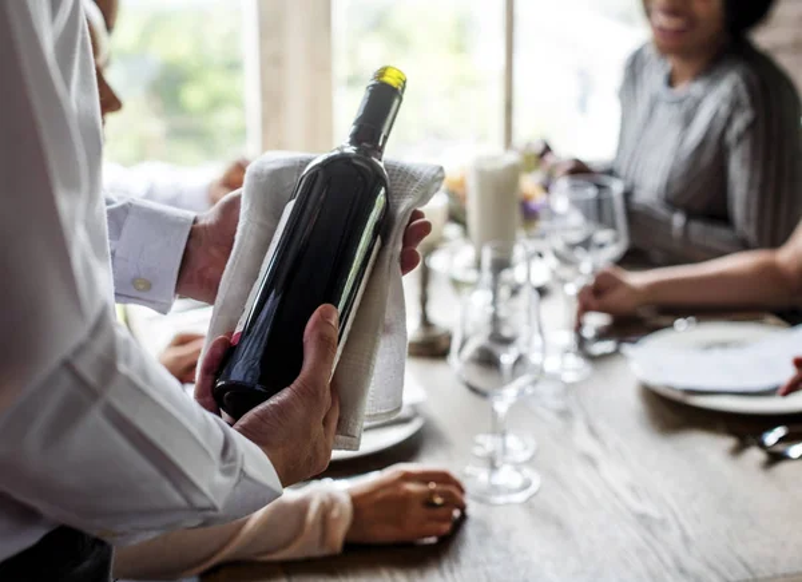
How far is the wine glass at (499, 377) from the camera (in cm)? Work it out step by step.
Endpoints: (496, 241), (496, 504)
Actual span: about 28.9 cm
Span in pixels = 504 - 241 = 263 px
Focal length: about 990 px
Distance = focal length * actual span / span in pixels = 990 * 28.9 / 263 = 108.8 cm
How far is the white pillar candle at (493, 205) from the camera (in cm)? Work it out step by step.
Endpoints: (478, 155), (478, 260)
Actual span: about 17.6 cm
Span in pixels = 260 - 155 = 105 px
Distance = focal length * actual span / span in pixels = 990 * 17.6 / 105 = 165.9 cm
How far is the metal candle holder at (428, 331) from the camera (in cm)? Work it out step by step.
Endpoints: (434, 248), (419, 357)
Actual span: about 16.1 cm
Span in pixels = sqrt((434 - 419)^2 + (357 - 248)^2) = 110 px
Distance = focal length * actual span / span in pixels = 990 * 16.1 / 110 = 144.9 cm
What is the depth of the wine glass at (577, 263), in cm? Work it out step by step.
Endpoints: (590, 175), (583, 379)
Actual span: about 31.9 cm
Span in pixels = sqrt((590 - 583)^2 + (379 - 175)^2) = 204 px
Distance = focal length * actual span / span in pixels = 990 * 31.9 / 204 = 154.8 cm
